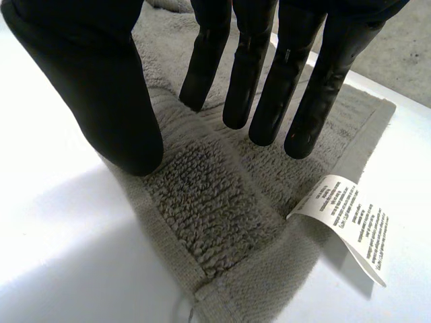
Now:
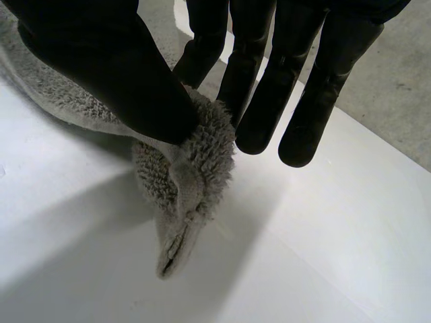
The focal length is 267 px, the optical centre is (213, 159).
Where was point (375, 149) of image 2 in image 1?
out of view
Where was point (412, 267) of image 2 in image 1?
out of view
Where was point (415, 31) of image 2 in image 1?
out of view
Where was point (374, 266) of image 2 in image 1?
out of view
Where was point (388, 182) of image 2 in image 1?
out of view
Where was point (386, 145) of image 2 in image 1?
out of view
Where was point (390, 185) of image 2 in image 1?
out of view
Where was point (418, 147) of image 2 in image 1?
out of view
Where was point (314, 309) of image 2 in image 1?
out of view
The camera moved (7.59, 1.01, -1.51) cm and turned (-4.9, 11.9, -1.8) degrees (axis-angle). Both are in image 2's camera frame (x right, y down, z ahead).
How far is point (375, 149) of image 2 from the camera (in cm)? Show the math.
In image 1: out of view, so can't triangulate
Depth ≈ 48.6 cm
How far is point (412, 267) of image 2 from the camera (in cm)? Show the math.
In image 1: out of view, so can't triangulate
Depth ≈ 23.2 cm
